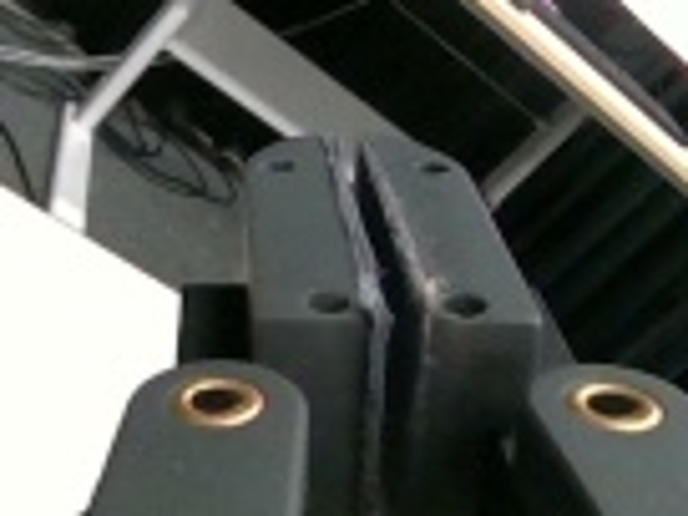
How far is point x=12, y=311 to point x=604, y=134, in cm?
231.3
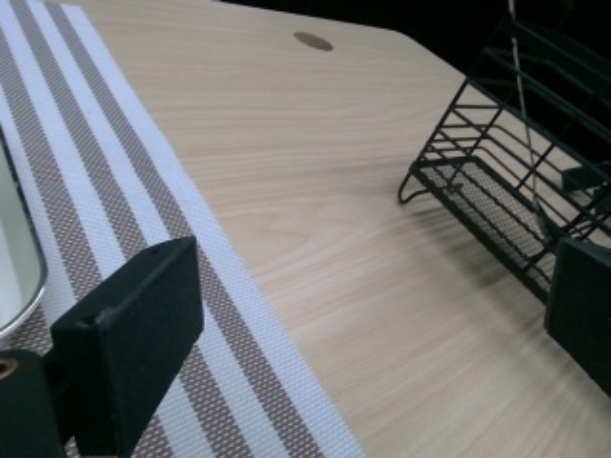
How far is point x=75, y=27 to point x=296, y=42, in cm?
22.3
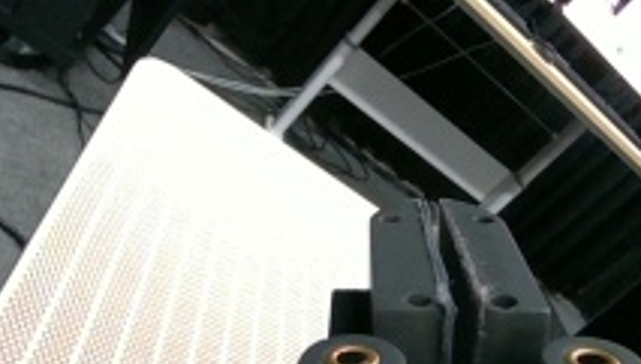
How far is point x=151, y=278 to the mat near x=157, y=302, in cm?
1.1
